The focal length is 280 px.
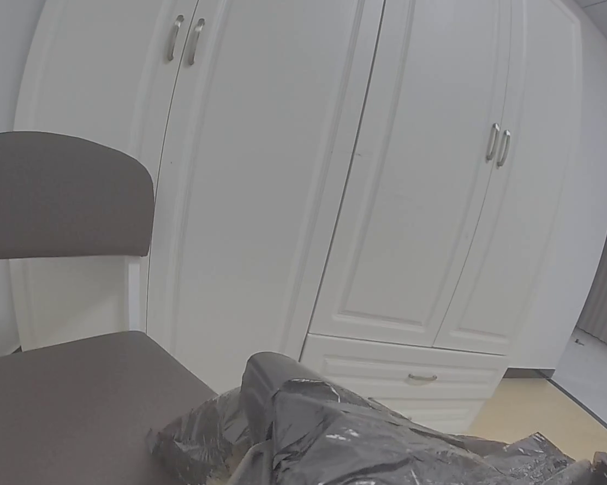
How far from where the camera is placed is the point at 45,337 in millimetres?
542

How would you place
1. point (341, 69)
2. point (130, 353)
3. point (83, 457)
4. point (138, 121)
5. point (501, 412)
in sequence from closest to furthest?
point (83, 457), point (130, 353), point (138, 121), point (341, 69), point (501, 412)

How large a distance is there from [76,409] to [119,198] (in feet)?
1.209

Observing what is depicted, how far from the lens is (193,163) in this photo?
570 mm

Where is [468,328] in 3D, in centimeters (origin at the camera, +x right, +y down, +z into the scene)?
(52.4, 24.8, 79.6)

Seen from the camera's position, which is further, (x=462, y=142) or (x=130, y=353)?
(x=462, y=142)

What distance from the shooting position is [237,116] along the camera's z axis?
22.59 inches

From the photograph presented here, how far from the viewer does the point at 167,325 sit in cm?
61.2

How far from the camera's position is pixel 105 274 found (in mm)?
560

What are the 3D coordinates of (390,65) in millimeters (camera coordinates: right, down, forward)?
(202, -415, 614)

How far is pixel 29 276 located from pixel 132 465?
23.75 inches

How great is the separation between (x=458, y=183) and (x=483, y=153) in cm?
12.1

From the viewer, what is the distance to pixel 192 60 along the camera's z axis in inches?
20.84

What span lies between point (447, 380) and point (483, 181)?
61.7 cm

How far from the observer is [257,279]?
0.639m

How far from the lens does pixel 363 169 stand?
645mm

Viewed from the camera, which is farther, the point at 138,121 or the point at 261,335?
the point at 261,335

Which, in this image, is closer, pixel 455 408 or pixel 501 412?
pixel 455 408

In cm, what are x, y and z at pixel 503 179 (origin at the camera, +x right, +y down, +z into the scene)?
(56.1, -19.8, 72.5)

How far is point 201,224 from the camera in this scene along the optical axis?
1.950 feet

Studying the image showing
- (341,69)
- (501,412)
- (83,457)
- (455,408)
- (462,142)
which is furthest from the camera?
(501,412)

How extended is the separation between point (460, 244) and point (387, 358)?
375 millimetres

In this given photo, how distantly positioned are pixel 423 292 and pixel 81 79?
38.51 inches
